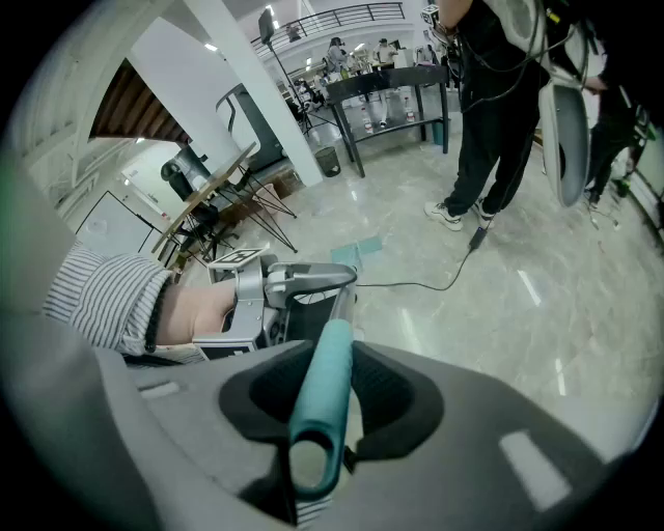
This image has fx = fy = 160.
Q1. Compute the depth of point (228, 172) in camera coordinates.
A1. 0.583 meters

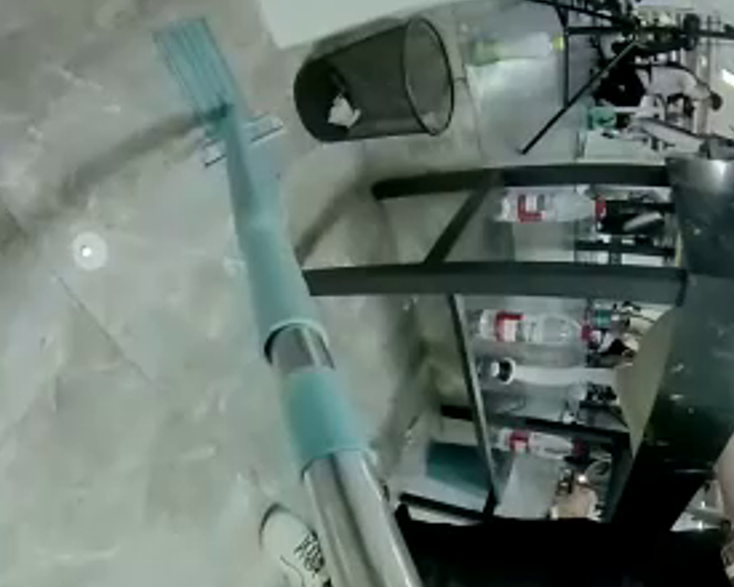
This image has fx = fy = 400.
Q2. Compute the depth of point (116, 262) in camera coordinates.
A2. 0.573 meters

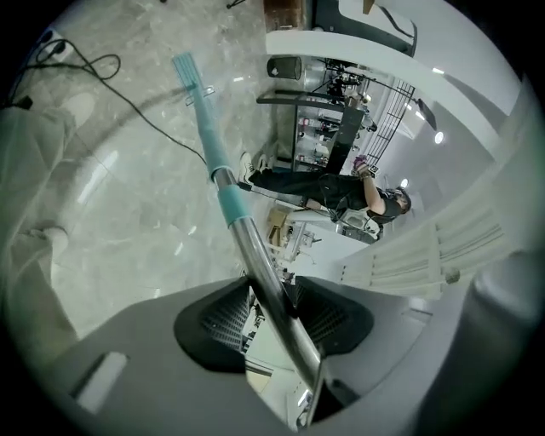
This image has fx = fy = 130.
Q3. Compute the depth of point (332, 259) in camera coordinates.
A3. 4.932 meters

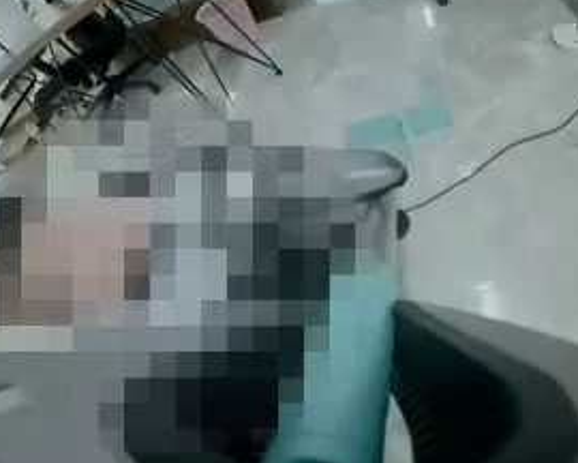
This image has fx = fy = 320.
Q4. Compute the depth of point (561, 288) in camera coordinates.
A4. 0.595 meters

